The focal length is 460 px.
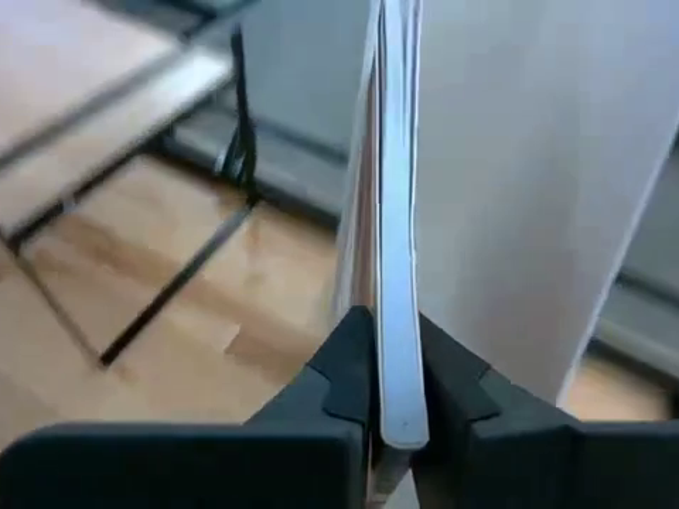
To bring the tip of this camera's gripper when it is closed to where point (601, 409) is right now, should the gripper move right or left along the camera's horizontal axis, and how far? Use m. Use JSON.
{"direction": "right", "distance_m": 0.196}

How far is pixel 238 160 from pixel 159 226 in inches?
3.93

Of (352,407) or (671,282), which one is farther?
(671,282)

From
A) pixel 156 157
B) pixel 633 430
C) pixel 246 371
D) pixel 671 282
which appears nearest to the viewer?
pixel 633 430

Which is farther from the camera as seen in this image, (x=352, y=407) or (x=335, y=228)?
(x=335, y=228)

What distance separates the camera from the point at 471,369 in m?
0.073

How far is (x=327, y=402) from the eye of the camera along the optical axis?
0.063 metres

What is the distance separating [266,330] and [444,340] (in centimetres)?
30.2

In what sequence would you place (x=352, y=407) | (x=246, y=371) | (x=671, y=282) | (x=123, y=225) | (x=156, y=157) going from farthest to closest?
(x=671, y=282), (x=156, y=157), (x=123, y=225), (x=246, y=371), (x=352, y=407)

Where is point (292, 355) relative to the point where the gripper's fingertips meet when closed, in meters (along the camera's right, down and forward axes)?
(-0.050, 0.061, 0.254)

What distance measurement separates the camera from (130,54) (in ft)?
1.095

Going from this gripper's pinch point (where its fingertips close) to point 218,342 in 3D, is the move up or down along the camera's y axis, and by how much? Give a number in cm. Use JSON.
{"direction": "down", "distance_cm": 5.1}

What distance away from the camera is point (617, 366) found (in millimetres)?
383

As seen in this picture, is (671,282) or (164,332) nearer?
(164,332)

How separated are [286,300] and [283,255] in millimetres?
48

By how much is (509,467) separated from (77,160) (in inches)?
11.28

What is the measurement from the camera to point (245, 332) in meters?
0.371

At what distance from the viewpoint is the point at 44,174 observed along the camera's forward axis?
0.837 feet

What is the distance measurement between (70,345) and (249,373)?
137 millimetres

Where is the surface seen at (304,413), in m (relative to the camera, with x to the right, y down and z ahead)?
(-0.005, 0.021, 0.061)

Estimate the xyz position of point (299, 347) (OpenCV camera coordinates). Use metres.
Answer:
(-0.032, 0.074, 0.368)

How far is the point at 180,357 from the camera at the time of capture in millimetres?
353

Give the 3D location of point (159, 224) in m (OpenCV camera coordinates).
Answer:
(-0.167, -0.028, 0.430)

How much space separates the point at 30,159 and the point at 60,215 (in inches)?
1.52

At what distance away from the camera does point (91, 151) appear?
271 mm

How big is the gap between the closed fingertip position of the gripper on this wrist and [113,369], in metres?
0.302

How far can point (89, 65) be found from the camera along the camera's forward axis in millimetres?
322
